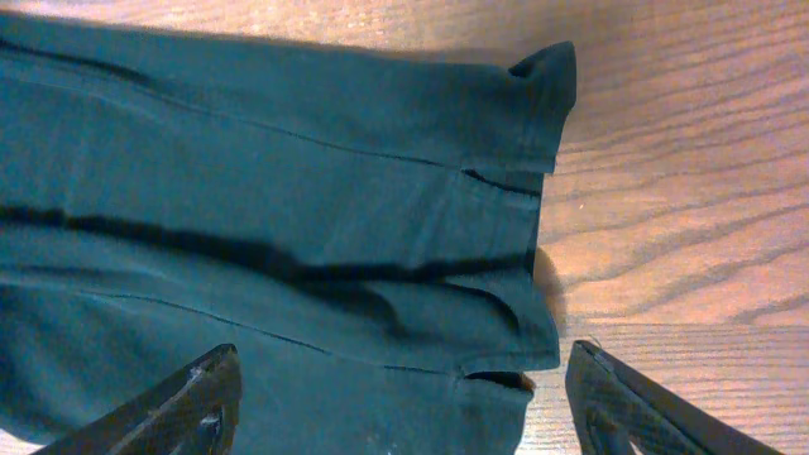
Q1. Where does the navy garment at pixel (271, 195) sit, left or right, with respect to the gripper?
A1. Left.

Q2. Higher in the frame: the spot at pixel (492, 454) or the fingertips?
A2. The fingertips.

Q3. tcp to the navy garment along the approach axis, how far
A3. 15.4 centimeters.

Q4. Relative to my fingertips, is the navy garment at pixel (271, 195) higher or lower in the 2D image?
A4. Higher.

